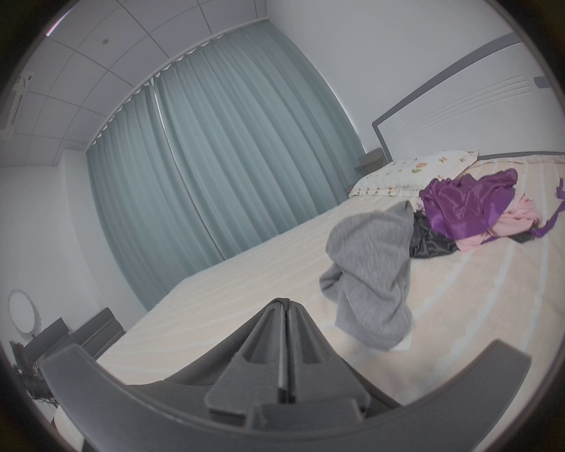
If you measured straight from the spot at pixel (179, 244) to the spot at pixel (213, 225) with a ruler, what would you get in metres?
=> 0.46 m
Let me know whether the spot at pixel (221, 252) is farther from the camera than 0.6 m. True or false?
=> True
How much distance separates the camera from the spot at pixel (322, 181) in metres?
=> 1.33 m
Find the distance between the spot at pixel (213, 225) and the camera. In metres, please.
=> 1.36 m
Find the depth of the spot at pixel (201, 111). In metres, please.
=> 1.17 m
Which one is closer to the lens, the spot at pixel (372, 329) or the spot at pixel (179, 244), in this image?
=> The spot at pixel (372, 329)
